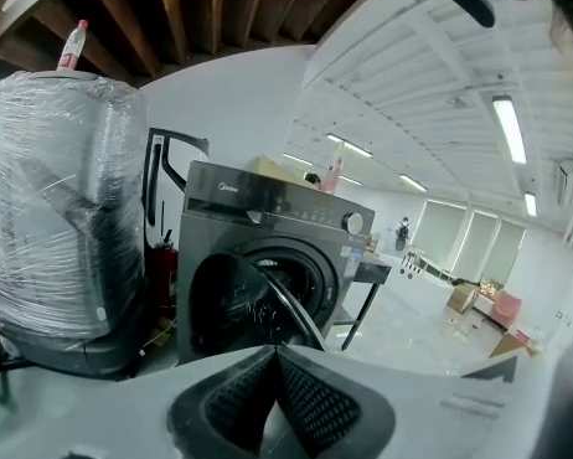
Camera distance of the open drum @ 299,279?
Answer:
63.0 cm
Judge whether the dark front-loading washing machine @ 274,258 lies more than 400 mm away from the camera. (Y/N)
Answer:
Y
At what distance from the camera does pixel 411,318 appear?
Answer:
244.0 cm
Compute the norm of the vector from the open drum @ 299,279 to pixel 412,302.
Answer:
334.0 cm
